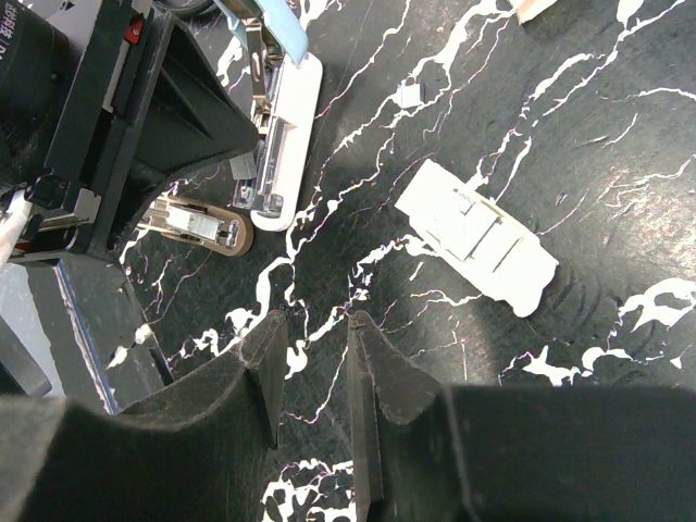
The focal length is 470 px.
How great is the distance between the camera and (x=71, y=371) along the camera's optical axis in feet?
1.328

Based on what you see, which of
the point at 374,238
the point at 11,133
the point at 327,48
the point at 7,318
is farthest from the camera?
the point at 7,318

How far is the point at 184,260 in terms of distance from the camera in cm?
33.4

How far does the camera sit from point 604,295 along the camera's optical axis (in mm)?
193

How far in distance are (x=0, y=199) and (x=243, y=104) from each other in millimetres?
192

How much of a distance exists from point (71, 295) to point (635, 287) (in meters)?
0.427

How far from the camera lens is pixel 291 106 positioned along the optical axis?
265 mm

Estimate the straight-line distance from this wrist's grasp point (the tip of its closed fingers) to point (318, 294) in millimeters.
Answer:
121

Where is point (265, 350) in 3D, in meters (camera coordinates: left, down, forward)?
(0.019, 0.021, 0.111)

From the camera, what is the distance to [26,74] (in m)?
0.137

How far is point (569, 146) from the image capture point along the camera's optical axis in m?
0.204

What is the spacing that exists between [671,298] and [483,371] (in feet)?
0.263

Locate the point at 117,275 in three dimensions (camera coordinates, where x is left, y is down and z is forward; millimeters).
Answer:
(188, 12, 380)

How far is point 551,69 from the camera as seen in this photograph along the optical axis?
0.687 ft

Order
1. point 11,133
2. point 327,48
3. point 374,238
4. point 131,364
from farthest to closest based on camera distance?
point 131,364
point 327,48
point 374,238
point 11,133

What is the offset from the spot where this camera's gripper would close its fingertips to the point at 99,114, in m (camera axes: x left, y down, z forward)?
(0.074, -0.069, 0.009)

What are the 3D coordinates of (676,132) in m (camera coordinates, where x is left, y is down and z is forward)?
(-0.127, -0.050, 0.183)

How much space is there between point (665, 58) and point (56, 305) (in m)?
0.476

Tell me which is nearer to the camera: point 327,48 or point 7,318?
point 327,48

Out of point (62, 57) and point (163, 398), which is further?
point (62, 57)

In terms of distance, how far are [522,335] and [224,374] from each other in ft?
0.511

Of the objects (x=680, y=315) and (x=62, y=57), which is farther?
(x=680, y=315)

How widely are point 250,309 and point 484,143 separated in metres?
0.169

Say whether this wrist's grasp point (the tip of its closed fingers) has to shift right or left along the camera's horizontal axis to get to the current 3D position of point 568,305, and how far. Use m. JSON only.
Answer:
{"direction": "right", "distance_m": 0.104}

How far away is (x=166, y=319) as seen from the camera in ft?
1.116

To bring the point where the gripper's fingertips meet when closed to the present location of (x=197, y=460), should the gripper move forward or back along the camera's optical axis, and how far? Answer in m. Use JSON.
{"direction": "back", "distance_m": 0.092}

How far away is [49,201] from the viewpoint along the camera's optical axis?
0.136 m
